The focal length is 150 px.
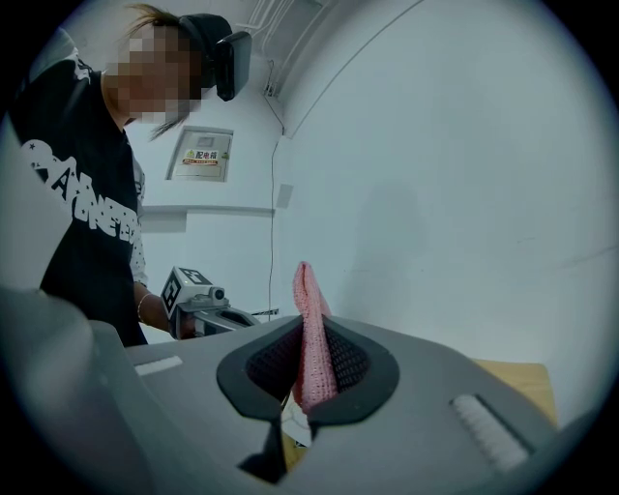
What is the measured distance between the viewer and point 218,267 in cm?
91.7

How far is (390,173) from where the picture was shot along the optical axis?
1.423 ft

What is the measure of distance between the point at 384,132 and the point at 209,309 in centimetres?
71.0

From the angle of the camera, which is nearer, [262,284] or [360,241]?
[360,241]

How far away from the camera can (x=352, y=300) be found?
1.954 feet

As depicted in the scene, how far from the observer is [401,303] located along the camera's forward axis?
0.410m

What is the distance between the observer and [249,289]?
101.1 centimetres

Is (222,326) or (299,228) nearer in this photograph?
(222,326)

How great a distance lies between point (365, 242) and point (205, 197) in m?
1.052

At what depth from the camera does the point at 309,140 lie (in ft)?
2.852

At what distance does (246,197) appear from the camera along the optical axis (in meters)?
1.022

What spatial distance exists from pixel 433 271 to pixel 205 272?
119.8cm

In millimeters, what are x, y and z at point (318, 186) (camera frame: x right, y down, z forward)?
(44, -329, 792)

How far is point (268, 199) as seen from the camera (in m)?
1.110

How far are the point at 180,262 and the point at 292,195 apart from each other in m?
0.972

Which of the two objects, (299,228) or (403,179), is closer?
(403,179)

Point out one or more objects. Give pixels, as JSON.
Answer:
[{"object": "cloth", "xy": [309, 334]}]

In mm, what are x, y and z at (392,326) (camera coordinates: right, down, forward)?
(286, 290, 434)
